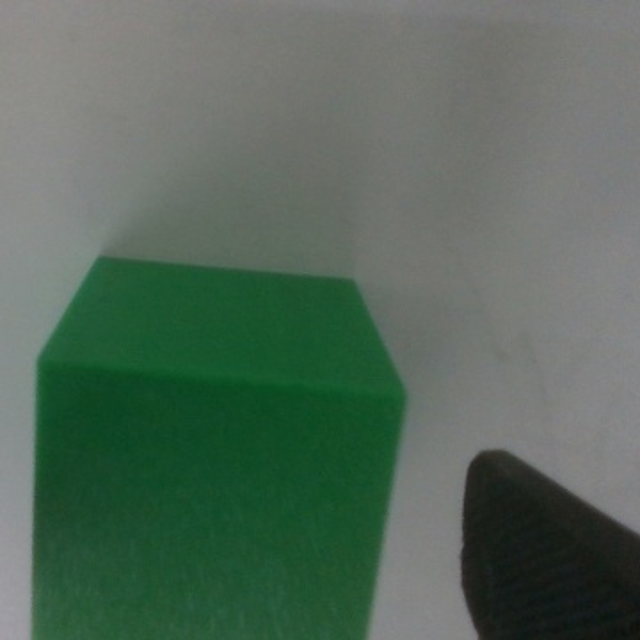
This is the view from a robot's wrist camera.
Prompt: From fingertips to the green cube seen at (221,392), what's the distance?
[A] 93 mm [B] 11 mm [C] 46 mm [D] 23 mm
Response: D

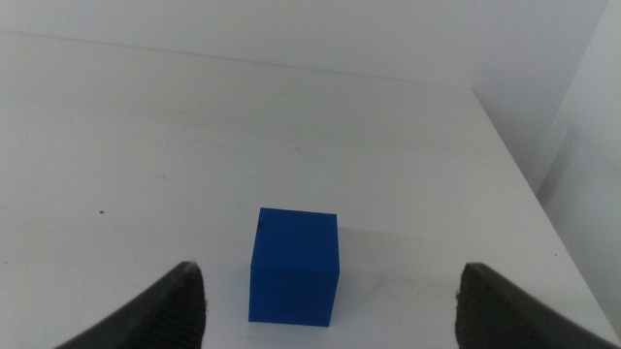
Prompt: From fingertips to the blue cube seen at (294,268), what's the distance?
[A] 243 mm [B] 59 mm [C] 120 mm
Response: C

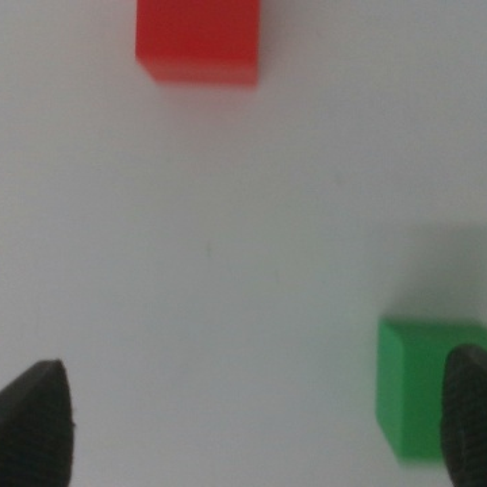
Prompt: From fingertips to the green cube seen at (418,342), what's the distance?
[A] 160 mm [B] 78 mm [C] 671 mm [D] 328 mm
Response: A

